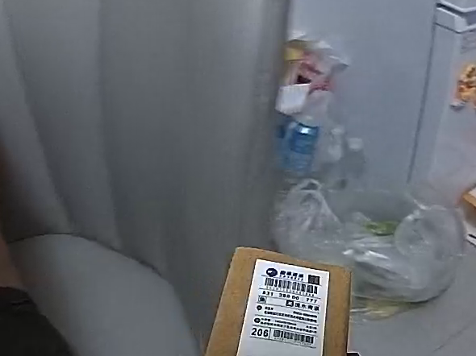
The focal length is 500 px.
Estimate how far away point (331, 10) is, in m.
0.960
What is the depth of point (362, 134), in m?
1.078
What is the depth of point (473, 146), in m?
1.010
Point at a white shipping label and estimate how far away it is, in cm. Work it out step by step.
Location: (280, 342)
Opposite edges: (245, 314), (323, 327)
Apparent size = √((323 − 245)² + (327 − 314)²) = 79 px
Actual size ≈ 1.9 cm
Distance = focal length × actual size / apparent size = 500 × 1.9 / 79 = 12.0 cm
